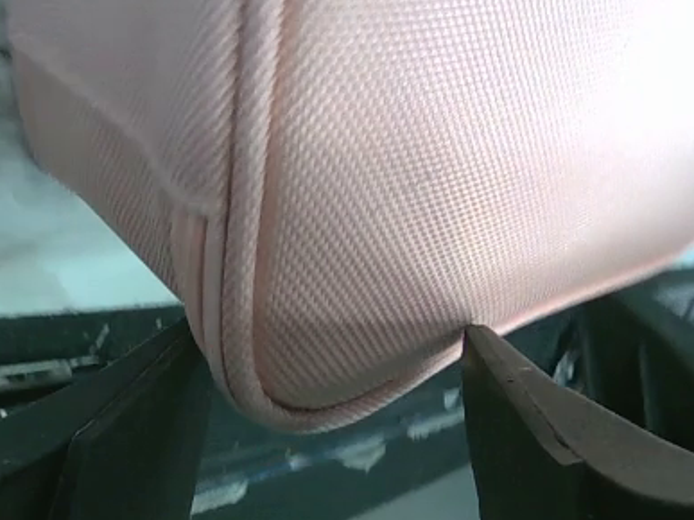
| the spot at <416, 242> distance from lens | 4.9 in |
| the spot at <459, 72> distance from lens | 4.5 in |
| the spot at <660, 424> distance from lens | 10.5 in |
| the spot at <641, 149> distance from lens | 6.7 in |
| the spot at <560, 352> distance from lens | 19.5 in |
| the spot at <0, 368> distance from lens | 8.3 in |
